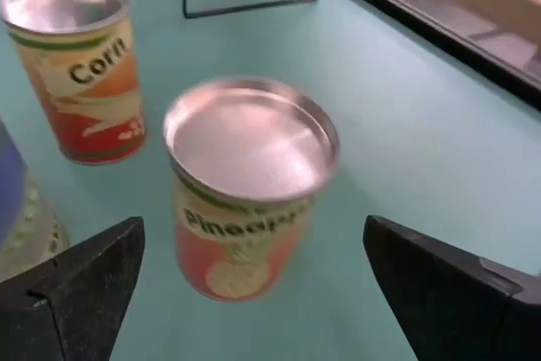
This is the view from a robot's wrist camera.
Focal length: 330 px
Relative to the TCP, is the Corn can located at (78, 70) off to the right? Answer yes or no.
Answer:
No.
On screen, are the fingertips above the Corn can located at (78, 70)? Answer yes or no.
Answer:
No.
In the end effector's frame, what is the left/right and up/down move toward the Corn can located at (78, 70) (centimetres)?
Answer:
Left 9.3 centimetres, up 4.9 centimetres.
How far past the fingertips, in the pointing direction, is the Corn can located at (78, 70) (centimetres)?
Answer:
8.8 centimetres.
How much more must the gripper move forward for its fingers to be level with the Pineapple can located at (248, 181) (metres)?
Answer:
0.010 metres.
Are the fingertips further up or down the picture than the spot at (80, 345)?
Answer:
Up.
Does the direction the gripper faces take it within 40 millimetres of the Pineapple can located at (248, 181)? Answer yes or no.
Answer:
Yes.
